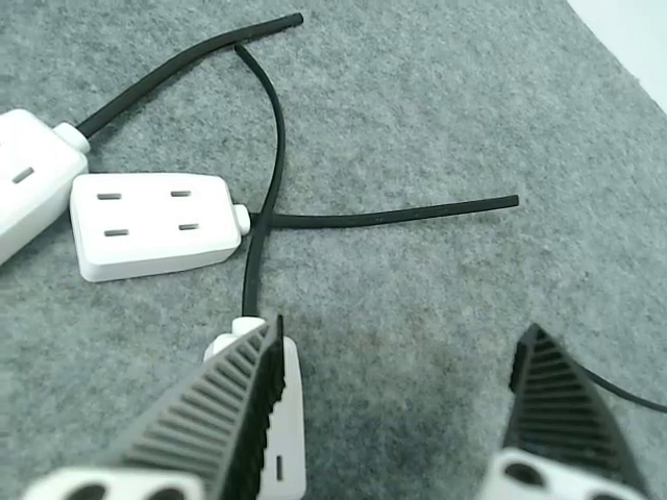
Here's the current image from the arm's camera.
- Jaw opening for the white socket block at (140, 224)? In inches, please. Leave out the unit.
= 1.3
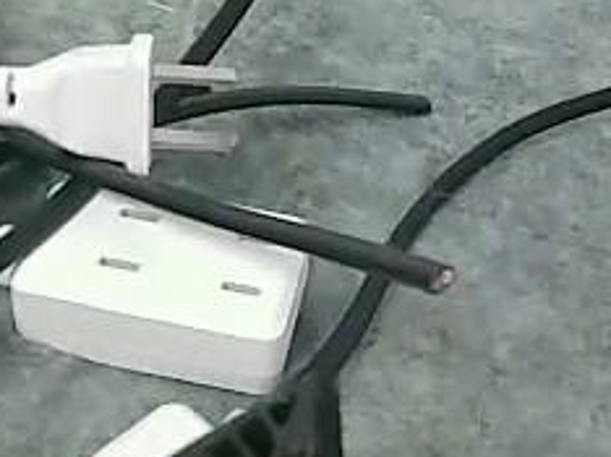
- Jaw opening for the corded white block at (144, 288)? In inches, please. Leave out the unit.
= 1.1
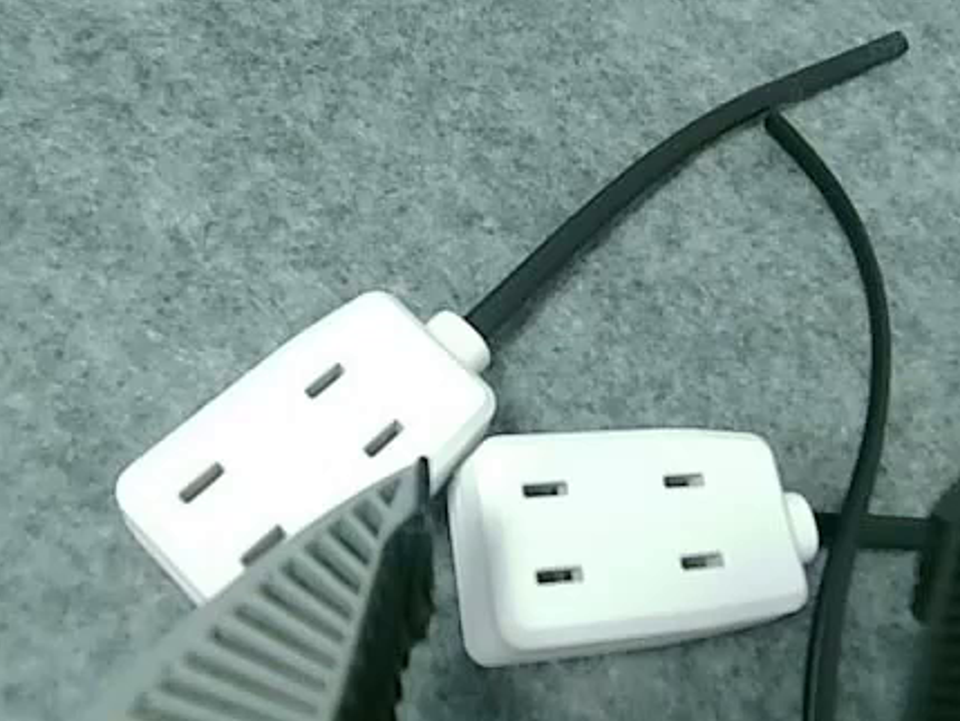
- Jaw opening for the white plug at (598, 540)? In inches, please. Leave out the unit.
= 1.2
